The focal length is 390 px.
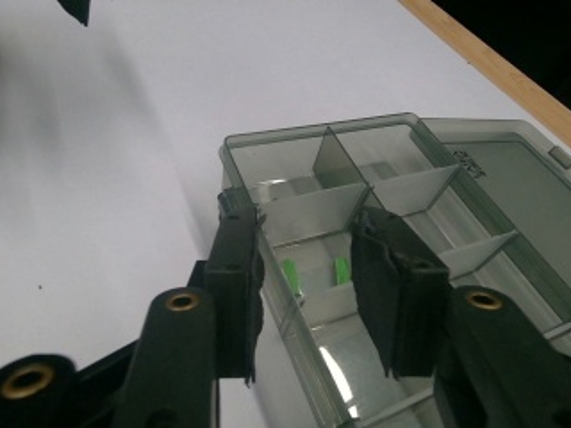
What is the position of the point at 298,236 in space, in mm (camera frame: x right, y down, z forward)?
(7, 13, 218)

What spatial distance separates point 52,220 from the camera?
20.2 cm

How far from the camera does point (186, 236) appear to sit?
8.35 inches

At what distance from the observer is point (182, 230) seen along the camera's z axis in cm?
21.4

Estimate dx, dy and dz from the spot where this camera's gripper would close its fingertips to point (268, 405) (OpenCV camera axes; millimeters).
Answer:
(-13, 77, 55)

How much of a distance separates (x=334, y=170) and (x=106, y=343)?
0.150 metres

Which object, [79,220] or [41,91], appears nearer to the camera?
[79,220]

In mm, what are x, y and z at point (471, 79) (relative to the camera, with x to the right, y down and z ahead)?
(182, -132, 383)

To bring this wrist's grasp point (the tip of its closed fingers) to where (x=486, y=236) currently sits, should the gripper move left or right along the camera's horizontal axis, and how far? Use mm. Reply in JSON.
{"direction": "right", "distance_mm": 109}

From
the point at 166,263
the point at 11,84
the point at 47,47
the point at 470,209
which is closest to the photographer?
the point at 166,263

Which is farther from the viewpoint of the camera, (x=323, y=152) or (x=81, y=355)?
(x=323, y=152)

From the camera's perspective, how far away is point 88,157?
0.765ft

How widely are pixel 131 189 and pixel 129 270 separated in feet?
0.176

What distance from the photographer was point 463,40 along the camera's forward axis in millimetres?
483

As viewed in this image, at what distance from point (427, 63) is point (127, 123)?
292mm

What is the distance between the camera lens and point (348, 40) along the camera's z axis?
1.268 ft

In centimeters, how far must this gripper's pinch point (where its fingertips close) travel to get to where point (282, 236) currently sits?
9.9

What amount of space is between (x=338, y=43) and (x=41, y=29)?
0.258 metres

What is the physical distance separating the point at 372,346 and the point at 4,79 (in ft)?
0.966

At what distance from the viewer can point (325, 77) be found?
1.106 feet

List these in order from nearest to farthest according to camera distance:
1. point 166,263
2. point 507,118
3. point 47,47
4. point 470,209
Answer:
point 166,263 → point 470,209 → point 47,47 → point 507,118

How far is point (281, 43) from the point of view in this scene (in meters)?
0.358

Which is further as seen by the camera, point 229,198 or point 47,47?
point 47,47

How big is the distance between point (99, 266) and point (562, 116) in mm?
458

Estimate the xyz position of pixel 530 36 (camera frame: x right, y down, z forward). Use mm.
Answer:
(772, -560, 1237)

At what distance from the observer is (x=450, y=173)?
230 mm

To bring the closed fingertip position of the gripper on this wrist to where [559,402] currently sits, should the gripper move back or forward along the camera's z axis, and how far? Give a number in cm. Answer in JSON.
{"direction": "back", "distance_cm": 6.4}
